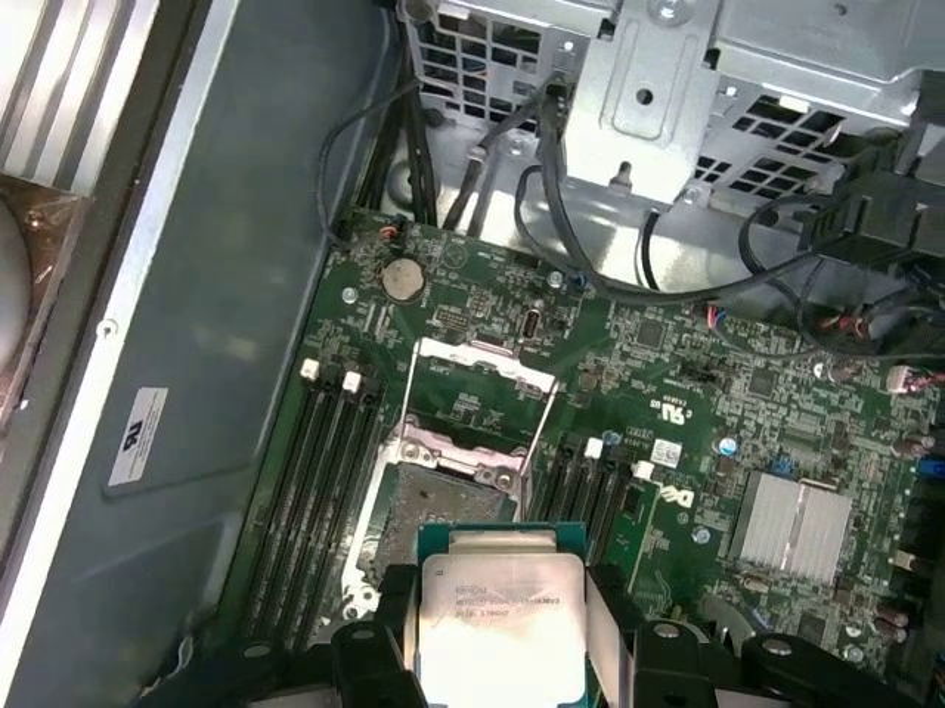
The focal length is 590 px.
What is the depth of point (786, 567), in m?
0.267
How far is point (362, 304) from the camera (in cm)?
28.8
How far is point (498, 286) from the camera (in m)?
0.287
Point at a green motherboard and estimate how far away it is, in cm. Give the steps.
Position in the image: (674, 431)
Opposite edges: (277, 419), (893, 579)
Size in pixels = √((893 − 277)² + (579 − 419)²) = 636 px
True size ≈ 30.3 cm
Distance = focal length × true size ÷ size in pixels = 590 × 30.3 ÷ 636 = 28.1 cm
